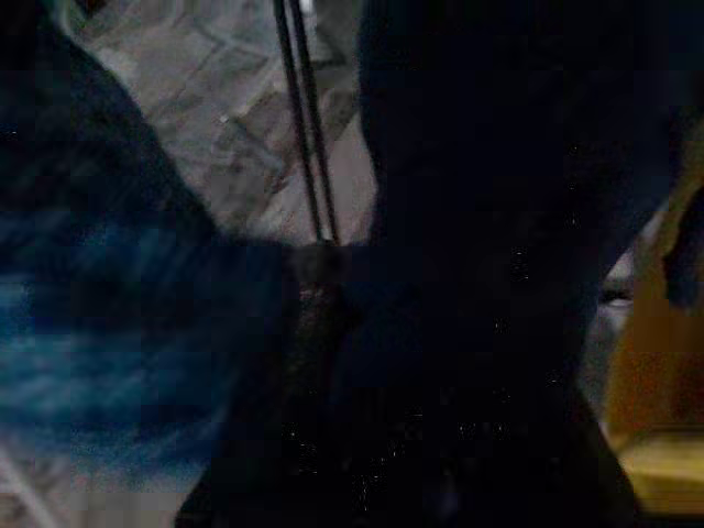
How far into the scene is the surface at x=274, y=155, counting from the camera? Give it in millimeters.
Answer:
Roughly 1002 mm from the viewpoint.
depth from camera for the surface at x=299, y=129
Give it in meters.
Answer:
It's 0.676 m away.
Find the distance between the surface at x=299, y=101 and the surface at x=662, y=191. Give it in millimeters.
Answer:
It comes to 639 mm.
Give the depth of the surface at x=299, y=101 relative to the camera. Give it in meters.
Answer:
It's 0.653 m away.
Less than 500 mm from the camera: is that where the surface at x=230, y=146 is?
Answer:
no
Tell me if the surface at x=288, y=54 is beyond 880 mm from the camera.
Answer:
no
